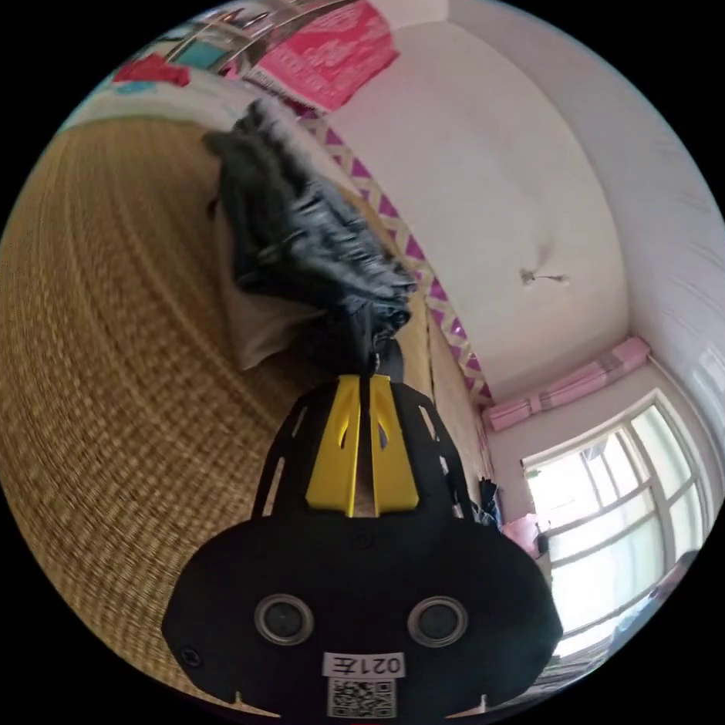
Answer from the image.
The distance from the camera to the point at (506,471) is 158.5 centimetres.
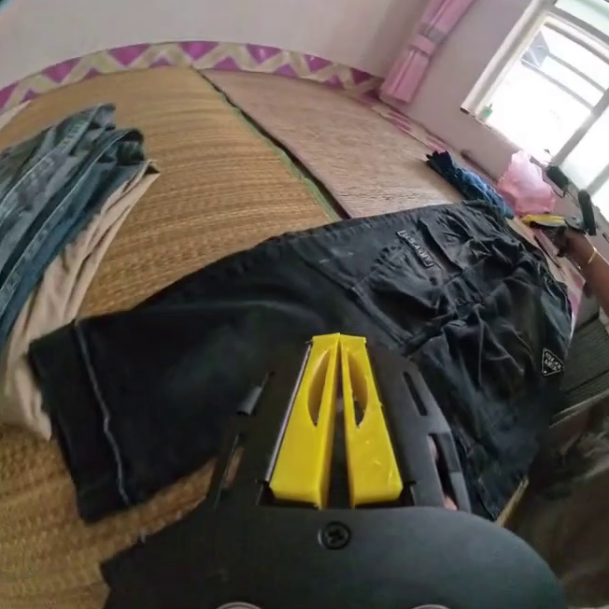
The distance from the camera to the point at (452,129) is 147.3 centimetres.
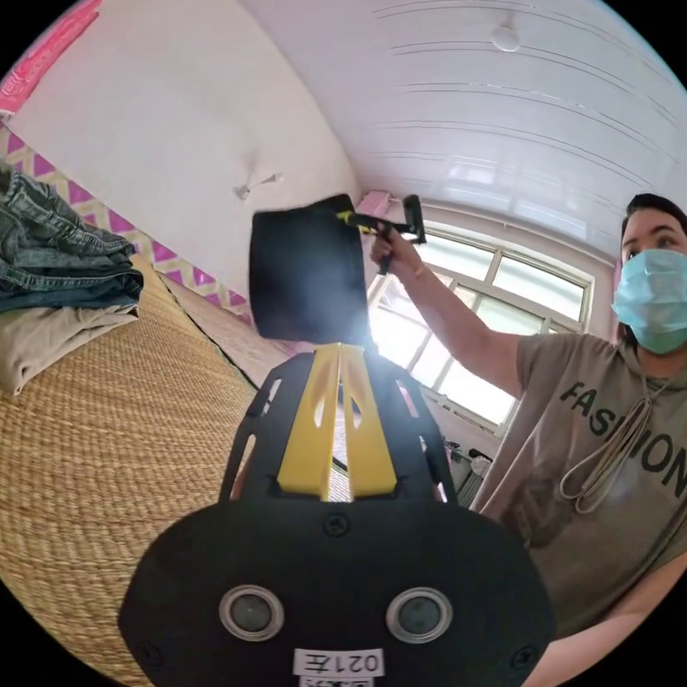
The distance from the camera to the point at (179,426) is 21.7 centimetres.
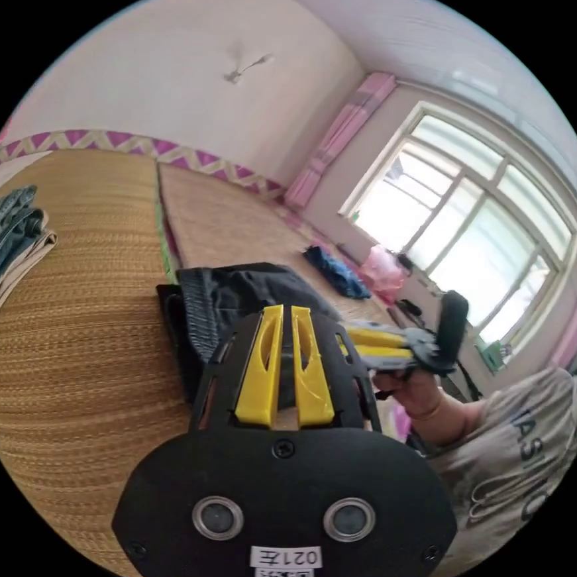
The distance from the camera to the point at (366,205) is 176.3 centimetres.
